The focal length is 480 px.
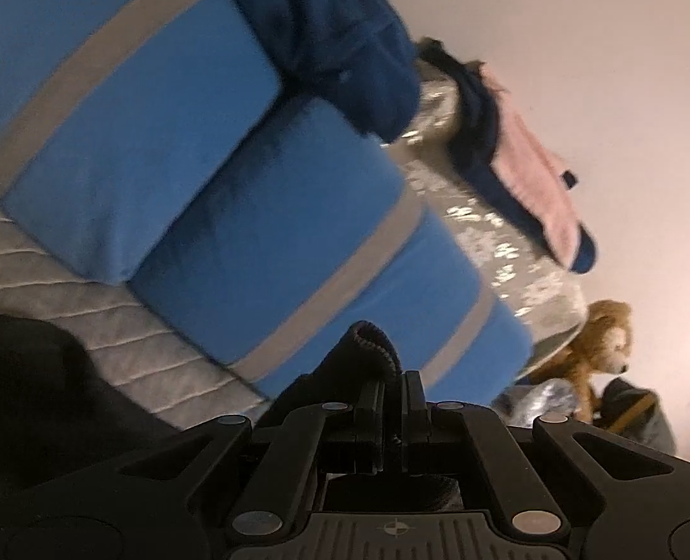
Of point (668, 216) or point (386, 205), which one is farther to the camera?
point (668, 216)

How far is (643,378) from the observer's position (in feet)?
4.644

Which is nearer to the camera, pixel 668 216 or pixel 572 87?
pixel 572 87

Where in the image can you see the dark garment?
(359, 361)

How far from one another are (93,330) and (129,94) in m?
0.238

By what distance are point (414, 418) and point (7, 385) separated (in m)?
0.352

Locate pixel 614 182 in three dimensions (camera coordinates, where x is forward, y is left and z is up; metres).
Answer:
(0.919, -0.601, 0.222)

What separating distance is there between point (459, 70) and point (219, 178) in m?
0.396

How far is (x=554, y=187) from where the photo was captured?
0.690 m

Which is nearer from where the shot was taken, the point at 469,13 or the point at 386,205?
the point at 386,205

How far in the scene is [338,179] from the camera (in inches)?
20.21

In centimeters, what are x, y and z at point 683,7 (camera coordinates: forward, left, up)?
(66.7, -69.0, 57.9)

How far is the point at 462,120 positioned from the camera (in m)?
0.618

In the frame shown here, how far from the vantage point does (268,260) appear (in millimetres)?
518

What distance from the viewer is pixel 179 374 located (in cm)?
52.1

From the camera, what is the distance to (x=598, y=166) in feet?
2.928

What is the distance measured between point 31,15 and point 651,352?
5.703 ft

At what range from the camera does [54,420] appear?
1.023 feet
